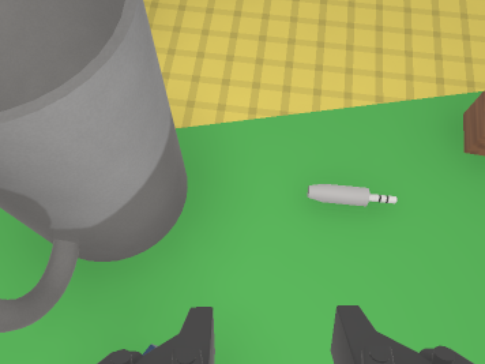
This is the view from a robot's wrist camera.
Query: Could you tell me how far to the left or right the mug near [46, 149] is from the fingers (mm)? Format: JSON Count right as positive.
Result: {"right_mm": -56}
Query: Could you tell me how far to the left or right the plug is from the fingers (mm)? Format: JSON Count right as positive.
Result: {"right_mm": 41}
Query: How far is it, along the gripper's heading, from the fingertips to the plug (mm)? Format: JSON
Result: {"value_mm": 82}
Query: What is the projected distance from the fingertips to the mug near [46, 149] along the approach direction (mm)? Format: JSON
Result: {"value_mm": 6}
